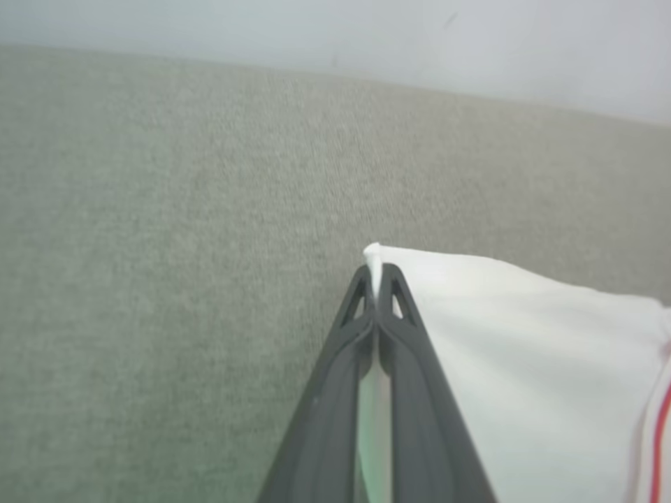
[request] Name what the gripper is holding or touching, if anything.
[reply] the edge of a white cloth
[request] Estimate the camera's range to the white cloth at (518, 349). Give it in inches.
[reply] 4.8 in
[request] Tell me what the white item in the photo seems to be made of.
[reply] It seems to be made of soft fabric.
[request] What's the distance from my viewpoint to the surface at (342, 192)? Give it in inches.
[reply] 6.4 in
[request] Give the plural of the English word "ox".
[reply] oxen
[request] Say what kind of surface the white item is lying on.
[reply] a grey, textured surface
